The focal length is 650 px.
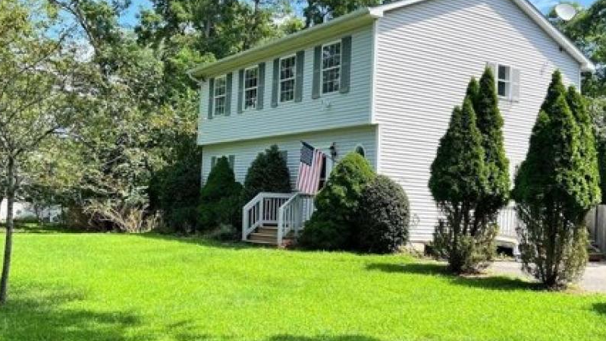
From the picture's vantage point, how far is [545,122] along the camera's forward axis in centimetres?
989

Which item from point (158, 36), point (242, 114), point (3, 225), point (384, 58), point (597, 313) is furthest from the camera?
point (158, 36)

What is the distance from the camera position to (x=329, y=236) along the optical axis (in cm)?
1488

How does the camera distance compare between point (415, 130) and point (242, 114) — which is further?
point (242, 114)

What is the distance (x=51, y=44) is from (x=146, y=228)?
1598cm

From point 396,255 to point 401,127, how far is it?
356 cm

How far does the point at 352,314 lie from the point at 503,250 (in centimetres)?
981

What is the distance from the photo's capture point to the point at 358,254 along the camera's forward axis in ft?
46.1

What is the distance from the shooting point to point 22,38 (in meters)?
7.84

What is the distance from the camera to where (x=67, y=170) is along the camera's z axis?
8461 mm

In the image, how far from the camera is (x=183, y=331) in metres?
6.45

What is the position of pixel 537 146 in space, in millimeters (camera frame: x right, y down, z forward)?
(3629, -366, 9938)

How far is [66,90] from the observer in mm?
7859

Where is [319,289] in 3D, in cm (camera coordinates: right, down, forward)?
(23, 164, 904)

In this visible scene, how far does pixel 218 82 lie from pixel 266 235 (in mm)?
8315

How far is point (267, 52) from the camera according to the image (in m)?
19.8

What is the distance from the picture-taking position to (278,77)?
19483 mm

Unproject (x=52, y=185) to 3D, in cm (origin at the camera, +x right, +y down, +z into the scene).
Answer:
(-351, 21, 914)

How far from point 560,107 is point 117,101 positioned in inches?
255

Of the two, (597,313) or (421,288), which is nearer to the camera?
(597,313)

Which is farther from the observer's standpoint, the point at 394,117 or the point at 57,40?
the point at 394,117

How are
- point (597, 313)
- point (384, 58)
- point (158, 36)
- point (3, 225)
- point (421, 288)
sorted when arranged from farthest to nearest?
point (158, 36), point (3, 225), point (384, 58), point (421, 288), point (597, 313)

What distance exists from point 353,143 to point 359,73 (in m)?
1.81
